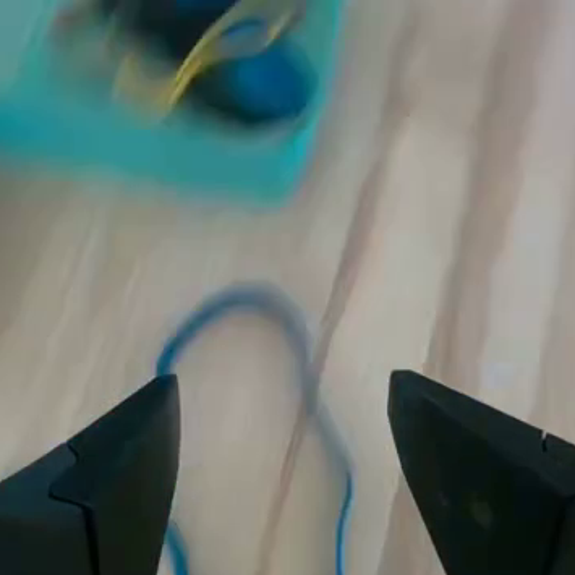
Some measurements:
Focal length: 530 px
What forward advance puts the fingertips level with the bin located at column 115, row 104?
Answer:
19.2 cm ahead.
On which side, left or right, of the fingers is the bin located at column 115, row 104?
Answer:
From what I can see, left.
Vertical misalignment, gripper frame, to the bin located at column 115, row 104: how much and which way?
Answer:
Offset is 5.7 cm up.
